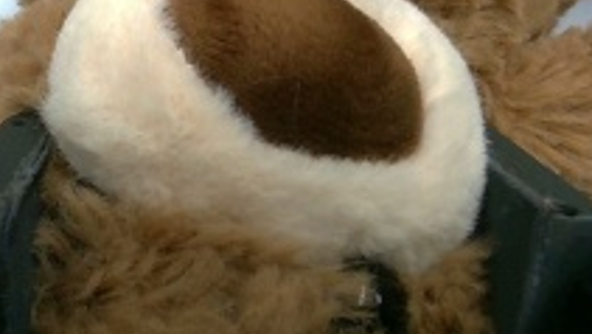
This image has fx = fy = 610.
Depth estimate for the point at x=287, y=251, please.
[A] 2.1 centimeters
[B] 8.3 centimeters
[C] 4.1 centimeters
B
Please report the distance between the lens and the point at x=413, y=279.
[A] 8.6 centimeters
[B] 5.0 centimeters
A
How far off is the point at x=296, y=152 from whoever took this picture?
[A] 7.8 centimeters
[B] 3.9 centimeters
[C] 15.7 centimeters
[D] 31.3 centimeters
A
